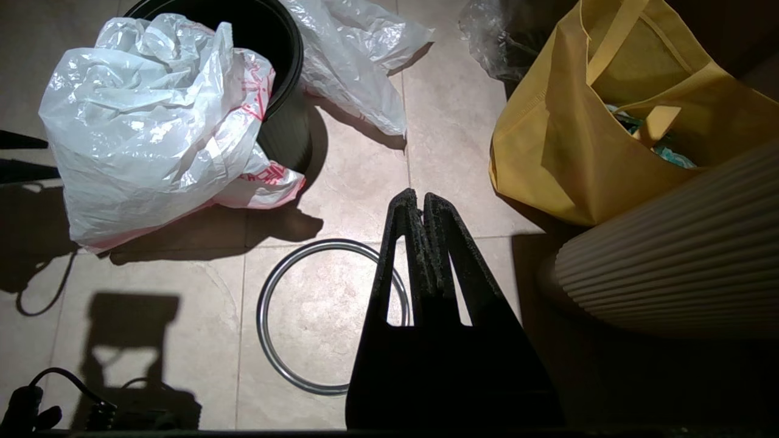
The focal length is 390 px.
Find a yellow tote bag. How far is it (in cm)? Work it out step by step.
Location: (623, 58)
Endpoints: (547, 212), (698, 44)
Apparent size = sqrt((698 - 547)**2 + (212 - 44)**2) = 226 px
Physical size ~ 30.5 cm
Distance from the camera = focal length * physical size / apparent size = 390 * 30.5 / 226 = 52.6 cm
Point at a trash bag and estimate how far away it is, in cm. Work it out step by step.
Location: (155, 102)
Endpoints: (52, 149), (270, 93)
Apparent size = sqrt((270 - 52)**2 + (149 - 93)**2) = 225 px
Physical size ~ 24.1 cm
Distance from the camera = focal length * physical size / apparent size = 390 * 24.1 / 225 = 41.8 cm
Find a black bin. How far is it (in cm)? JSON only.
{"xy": [266, 34], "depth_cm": 56.7}
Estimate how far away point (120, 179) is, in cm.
41.9
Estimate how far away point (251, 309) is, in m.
0.669
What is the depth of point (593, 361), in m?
0.658
